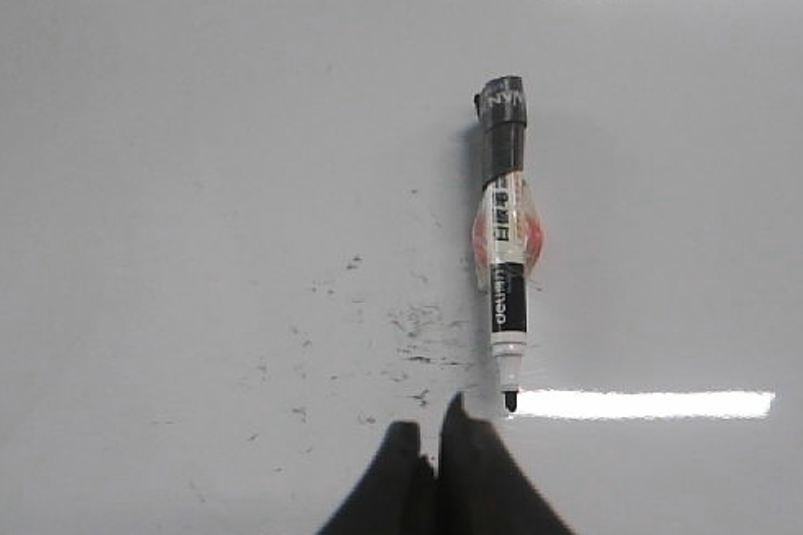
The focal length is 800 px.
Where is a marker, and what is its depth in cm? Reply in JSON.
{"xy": [506, 229], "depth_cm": 31.7}
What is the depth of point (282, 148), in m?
0.355
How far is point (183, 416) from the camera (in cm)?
33.3
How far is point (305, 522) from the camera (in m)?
0.325
